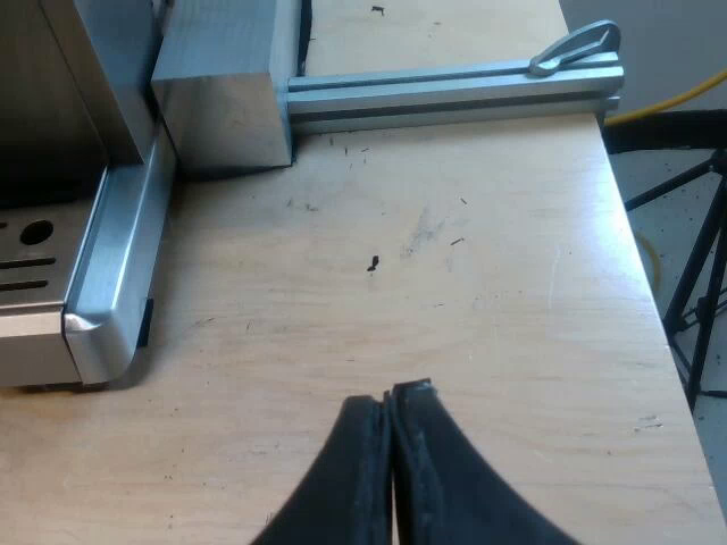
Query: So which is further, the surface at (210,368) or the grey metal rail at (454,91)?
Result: grey metal rail at (454,91)
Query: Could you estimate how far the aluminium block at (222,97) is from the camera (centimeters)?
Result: 45.1
